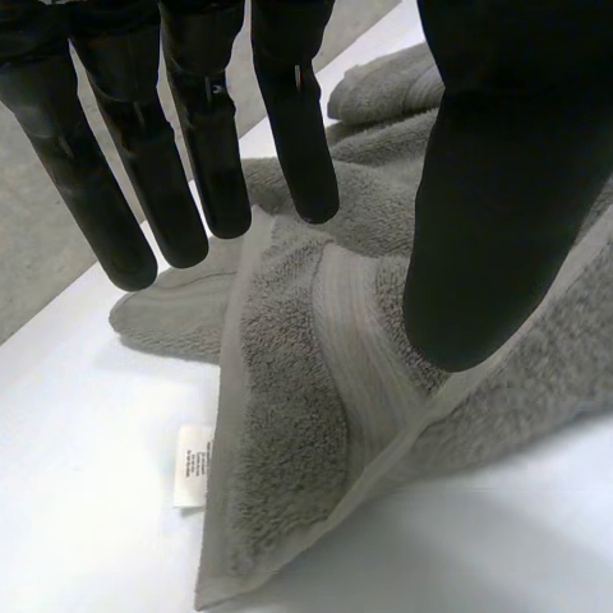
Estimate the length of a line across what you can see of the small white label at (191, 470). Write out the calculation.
Real size ≈ 6.4 cm
Edge pixels: (187, 508), (196, 426)
Apparent size = √((196 − 187)² + (508 − 426)²) = 82 px
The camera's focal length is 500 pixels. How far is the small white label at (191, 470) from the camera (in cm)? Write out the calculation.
Distance from the camera = focal length × real size / apparent size = 500 × 6.4 / 82 = 39.0 cm
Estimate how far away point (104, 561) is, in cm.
35.0
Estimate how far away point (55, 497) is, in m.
0.40
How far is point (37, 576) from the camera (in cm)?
35.5
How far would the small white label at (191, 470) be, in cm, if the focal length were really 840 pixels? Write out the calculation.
Distance from the camera = focal length × real size / apparent size = 840 × 6.4 / 82 = 65.6 cm
